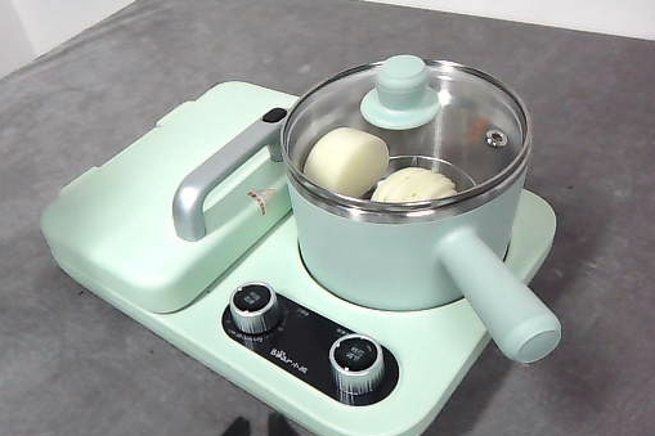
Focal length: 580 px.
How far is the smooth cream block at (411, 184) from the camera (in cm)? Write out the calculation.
True size ≈ 4.8 cm
Endpoints: (378, 184), (453, 184)
Size in pixels = 453 - 378 = 75 px
Distance = focal length * true size / size in pixels = 580 * 4.8 / 75 = 37.1 cm
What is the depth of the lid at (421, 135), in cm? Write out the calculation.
True size ≈ 15.4 cm
Endpoints: (284, 159), (529, 118)
Size in pixels = sqrt((529 - 284)^2 + (159 - 118)^2) = 248 px
Distance = focal length * true size / size in pixels = 580 * 15.4 / 248 = 36.0 cm
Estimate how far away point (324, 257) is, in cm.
39.4
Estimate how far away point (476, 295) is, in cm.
32.2
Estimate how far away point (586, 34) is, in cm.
69.3
